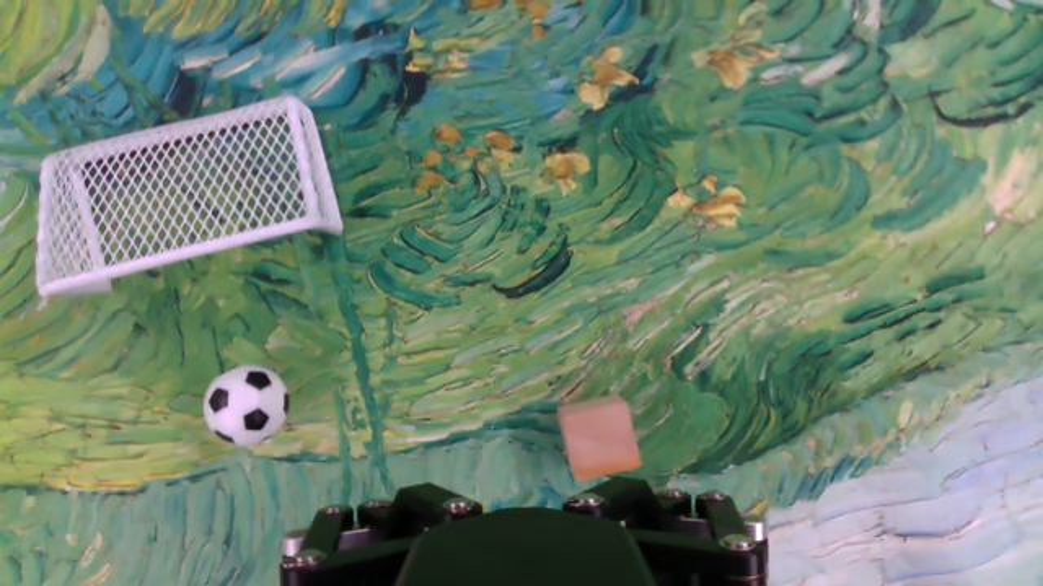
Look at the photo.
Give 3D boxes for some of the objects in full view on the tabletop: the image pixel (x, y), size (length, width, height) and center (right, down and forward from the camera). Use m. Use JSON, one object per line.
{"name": "white toy soccer goal", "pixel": [162, 196], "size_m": [0.117, 0.071, 0.056], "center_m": [-0.147, -0.046, 0.324]}

